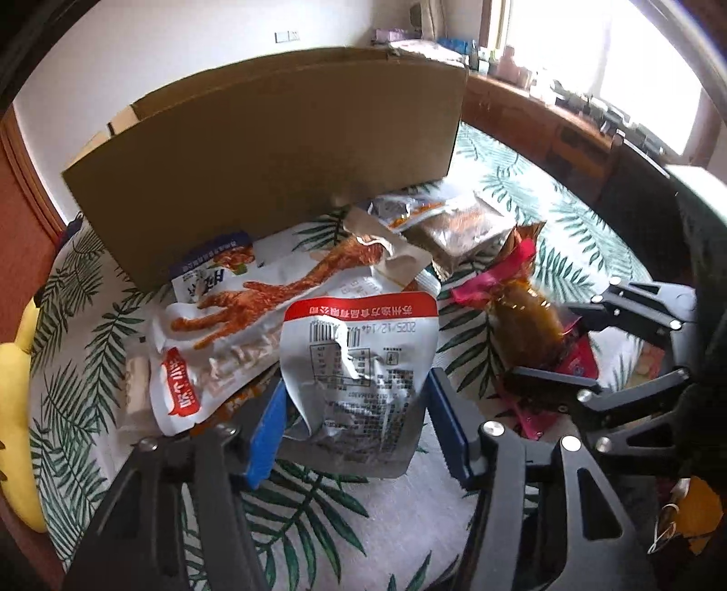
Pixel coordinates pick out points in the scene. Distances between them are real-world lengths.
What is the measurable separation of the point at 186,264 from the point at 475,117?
4.841 feet

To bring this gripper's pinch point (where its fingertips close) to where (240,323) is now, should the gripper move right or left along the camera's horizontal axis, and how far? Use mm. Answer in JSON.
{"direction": "left", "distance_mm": 63}

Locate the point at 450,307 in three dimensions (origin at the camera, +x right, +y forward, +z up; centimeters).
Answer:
(5.7, 17.3, -0.3)

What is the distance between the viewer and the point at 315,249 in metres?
0.200

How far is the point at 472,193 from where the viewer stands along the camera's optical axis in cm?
21.8

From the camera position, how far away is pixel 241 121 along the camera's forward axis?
13.0 centimetres

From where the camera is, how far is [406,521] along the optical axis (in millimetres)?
101

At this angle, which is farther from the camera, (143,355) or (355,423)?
(143,355)

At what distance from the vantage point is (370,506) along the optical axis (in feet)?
0.350

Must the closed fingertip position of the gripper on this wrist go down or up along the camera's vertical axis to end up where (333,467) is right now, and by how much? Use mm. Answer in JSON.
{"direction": "down", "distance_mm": 32}

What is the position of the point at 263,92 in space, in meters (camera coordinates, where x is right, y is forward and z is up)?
(-0.057, 0.122, 0.123)

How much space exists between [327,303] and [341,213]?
5.61 inches

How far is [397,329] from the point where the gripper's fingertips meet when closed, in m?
0.040

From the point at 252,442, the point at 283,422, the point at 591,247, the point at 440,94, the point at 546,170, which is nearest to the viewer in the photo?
the point at 252,442

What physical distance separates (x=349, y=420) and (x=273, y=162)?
164mm

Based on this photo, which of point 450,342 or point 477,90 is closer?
point 450,342

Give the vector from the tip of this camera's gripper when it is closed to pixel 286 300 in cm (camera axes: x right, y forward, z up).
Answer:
(-3.9, 1.2, 3.6)

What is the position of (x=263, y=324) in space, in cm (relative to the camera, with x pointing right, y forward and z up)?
(-5.0, 13.7, -1.1)

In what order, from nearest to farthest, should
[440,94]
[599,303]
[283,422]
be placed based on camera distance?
[283,422], [599,303], [440,94]

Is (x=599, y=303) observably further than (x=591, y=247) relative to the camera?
No

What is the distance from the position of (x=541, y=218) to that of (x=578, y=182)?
99.1 cm

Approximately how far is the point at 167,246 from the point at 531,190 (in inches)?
14.49

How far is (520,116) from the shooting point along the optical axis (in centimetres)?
88.0

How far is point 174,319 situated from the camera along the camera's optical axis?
143 millimetres

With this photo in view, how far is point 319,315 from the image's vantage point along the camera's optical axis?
0.103 meters

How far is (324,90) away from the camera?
139mm

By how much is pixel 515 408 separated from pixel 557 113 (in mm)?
1235
